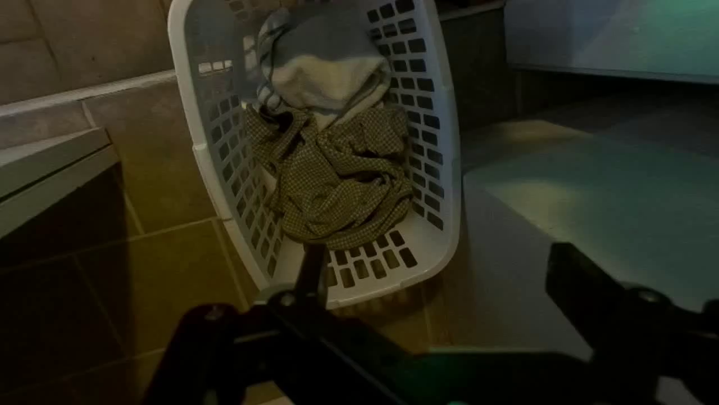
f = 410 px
Compute the depth difference, the point at 162,312 minus the point at 264,104.
a. 14.3 centimeters b. 20.9 centimeters
b.
From this vantage point, how far off is the point at 167,107?
a. 100.0 centimeters b. 61.6 centimeters
a.
How far away does the point at 302,21 sit from the point where this was shot?
a. 91.3 centimeters b. 134.6 centimeters
a.
Tell me how far into the scene the point at 124,107 sits, measured from the camera.
a. 50.3 centimeters b. 25.7 centimeters c. 98.2 centimeters d. 13.2 centimeters
c.
Give me the depth of the point at 131,82.
a. 281.5 centimeters b. 165.9 centimeters c. 97.8 centimeters d. 57.7 centimeters
c.
What's the depth of the point at 347,71 in this frame?
a. 96.5 centimeters b. 54.2 centimeters
a.
